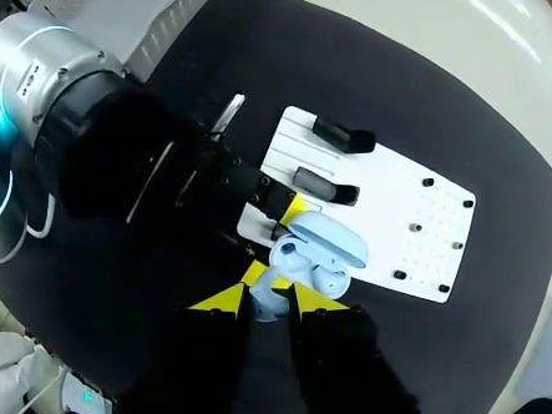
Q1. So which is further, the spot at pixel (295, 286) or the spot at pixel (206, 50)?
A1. Of the spot at pixel (295, 286) and the spot at pixel (206, 50), the more distant from the viewpoint is the spot at pixel (206, 50).

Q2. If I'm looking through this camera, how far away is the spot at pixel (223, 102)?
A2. Relative to the camera, the spot at pixel (223, 102) sits at a depth of 290 mm.

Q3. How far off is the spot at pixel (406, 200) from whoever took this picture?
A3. The distance from the camera to the spot at pixel (406, 200) is 293 mm.

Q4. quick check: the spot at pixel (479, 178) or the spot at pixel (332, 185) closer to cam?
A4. Weighing the spot at pixel (479, 178) against the spot at pixel (332, 185) for camera distance, the nearer is the spot at pixel (332, 185).

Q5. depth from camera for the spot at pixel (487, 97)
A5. The spot at pixel (487, 97) sits 322 mm from the camera.

